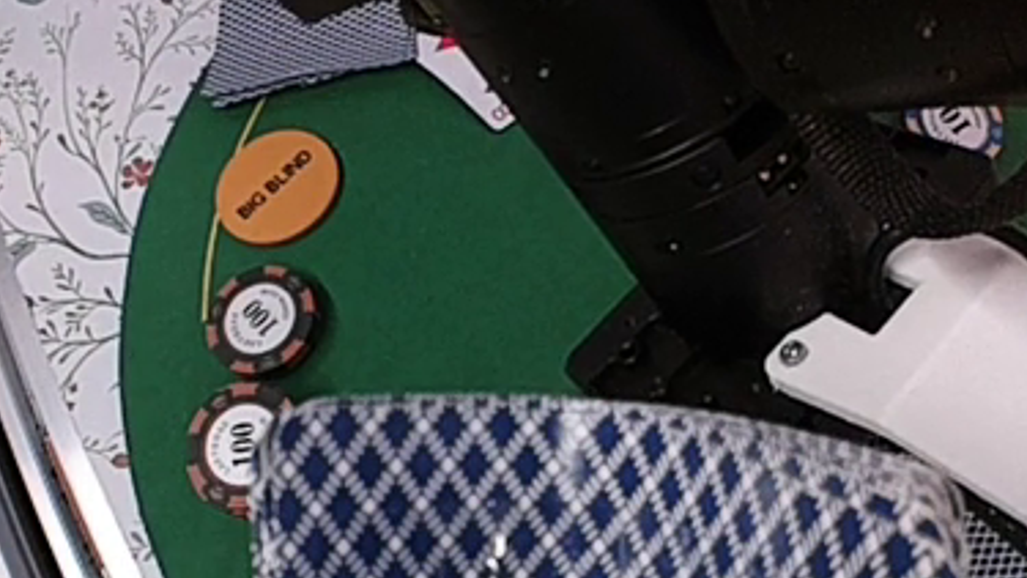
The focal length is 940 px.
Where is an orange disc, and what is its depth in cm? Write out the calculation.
Location: (283, 179)
Edge pixels: (232, 234), (325, 141)
Size in pixels = sqrt((325 - 232)**2 + (234 - 141)**2) = 132 px
True size ~ 4.9 cm
Distance = focal length * true size / size in pixels = 940 * 4.9 / 132 = 34.9 cm
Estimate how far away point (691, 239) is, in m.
0.173
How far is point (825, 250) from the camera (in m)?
0.179
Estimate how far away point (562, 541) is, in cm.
6.8
